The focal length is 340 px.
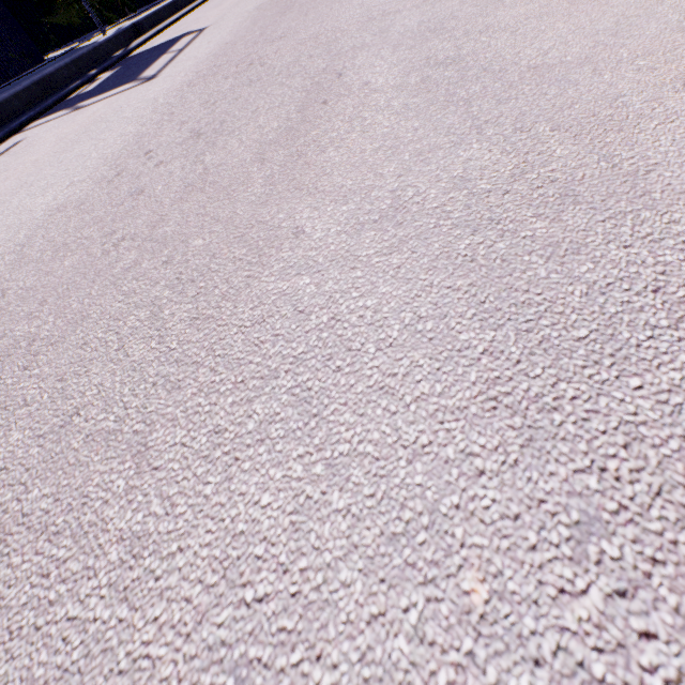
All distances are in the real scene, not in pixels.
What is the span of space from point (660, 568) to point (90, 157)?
3.18 meters

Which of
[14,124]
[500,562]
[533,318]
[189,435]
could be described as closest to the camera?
[500,562]

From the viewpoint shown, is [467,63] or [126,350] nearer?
[126,350]

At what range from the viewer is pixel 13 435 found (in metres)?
0.84

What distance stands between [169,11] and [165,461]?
10742 millimetres

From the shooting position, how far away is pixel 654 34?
1.13 m

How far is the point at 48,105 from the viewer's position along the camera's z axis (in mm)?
4406

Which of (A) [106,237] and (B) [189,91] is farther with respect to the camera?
(B) [189,91]

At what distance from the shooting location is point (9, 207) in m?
2.13

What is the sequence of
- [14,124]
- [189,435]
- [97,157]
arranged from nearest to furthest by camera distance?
[189,435] → [97,157] → [14,124]

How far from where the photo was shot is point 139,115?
2672 mm

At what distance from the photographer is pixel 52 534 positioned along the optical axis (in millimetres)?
644

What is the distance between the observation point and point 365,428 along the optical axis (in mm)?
594

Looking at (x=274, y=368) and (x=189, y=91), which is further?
(x=189, y=91)

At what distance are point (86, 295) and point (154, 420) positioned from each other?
2.32 ft

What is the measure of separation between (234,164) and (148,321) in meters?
0.90

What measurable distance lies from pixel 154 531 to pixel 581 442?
0.70 meters

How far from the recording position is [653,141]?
0.82m

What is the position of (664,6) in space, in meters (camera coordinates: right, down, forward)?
(1.16, -1.21, 1.23)

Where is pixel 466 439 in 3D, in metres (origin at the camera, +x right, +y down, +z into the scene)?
(0.19, 0.15, 0.54)

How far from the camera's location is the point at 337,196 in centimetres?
109

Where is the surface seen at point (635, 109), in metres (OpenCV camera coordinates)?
(0.79, -0.63, 0.92)

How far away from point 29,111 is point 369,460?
6.29 m
